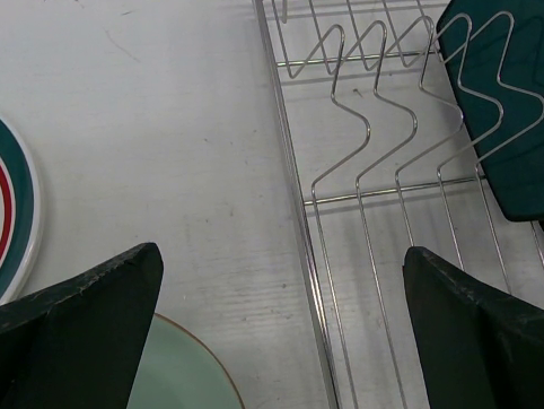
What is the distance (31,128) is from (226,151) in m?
0.143

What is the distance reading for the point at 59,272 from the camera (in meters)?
0.300

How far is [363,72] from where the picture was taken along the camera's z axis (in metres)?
0.357

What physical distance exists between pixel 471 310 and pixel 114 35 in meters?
0.352

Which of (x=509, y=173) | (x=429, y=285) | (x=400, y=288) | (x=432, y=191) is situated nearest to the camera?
(x=429, y=285)

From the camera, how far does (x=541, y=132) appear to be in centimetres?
26.2

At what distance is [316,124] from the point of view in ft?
1.122

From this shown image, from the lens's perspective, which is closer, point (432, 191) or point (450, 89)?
point (432, 191)

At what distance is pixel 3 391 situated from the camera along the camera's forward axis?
0.246ft

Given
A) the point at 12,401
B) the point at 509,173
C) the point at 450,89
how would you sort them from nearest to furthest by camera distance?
the point at 12,401
the point at 509,173
the point at 450,89

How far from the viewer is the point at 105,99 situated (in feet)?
1.116

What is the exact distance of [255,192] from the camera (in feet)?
1.062

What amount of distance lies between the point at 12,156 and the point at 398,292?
275 mm

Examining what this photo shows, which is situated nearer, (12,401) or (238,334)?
(12,401)

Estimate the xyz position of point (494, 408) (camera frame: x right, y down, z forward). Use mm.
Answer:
(41, 37, 78)

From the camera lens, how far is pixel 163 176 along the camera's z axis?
324 millimetres

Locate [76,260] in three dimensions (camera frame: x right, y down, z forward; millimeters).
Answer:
(-131, 37, 303)

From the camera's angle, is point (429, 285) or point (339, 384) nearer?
point (429, 285)

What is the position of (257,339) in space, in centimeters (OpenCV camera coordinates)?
(-0.9, 8.9, 29.3)

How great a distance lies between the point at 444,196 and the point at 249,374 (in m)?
0.188

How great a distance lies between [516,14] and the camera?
10.79 inches

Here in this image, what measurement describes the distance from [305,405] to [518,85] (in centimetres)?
24.6

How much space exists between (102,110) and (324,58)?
17.7cm
